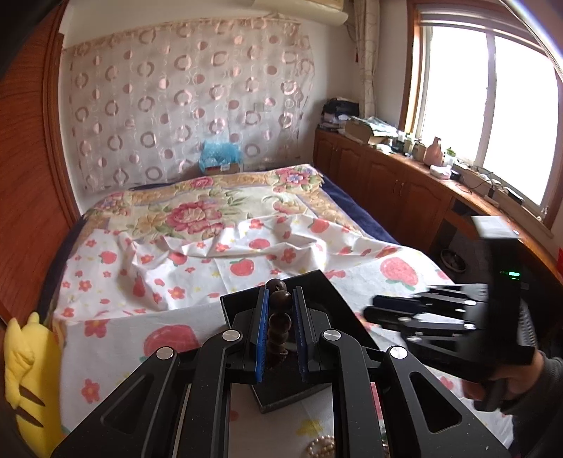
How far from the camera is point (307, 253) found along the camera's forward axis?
67.9 centimetres

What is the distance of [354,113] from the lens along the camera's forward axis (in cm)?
174.9

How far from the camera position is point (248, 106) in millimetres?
1646

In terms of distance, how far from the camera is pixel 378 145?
4.769ft

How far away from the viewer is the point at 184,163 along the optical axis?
1.72m

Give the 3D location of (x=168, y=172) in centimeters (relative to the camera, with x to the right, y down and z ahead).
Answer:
(-101.3, -60.4, 169.8)

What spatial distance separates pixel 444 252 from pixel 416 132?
1.09 metres

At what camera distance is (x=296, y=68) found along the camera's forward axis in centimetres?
153.2

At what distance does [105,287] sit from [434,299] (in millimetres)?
810

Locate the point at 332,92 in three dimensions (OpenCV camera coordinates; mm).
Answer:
(523, -1508, 1803)

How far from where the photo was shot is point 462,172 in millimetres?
1080

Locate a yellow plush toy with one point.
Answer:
(28,380)

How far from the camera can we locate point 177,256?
708mm

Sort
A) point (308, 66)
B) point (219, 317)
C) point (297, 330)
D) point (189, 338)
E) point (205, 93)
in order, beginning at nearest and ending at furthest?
point (297, 330) → point (189, 338) → point (219, 317) → point (205, 93) → point (308, 66)

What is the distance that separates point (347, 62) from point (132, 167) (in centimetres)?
234.6

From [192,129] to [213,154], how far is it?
30.5 centimetres

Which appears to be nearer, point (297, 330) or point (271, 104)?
point (297, 330)
